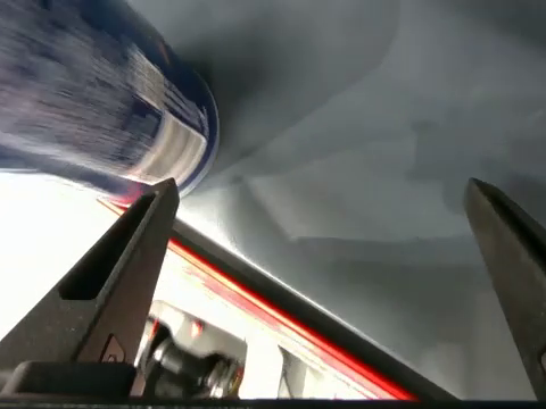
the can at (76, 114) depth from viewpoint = 0.092 meters.
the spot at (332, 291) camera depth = 0.151 meters.
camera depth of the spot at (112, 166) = 0.116 meters.
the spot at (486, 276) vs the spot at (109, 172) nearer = The spot at (109, 172).
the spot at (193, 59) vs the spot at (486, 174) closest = The spot at (486, 174).
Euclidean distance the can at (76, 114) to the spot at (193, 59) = 0.092 meters.
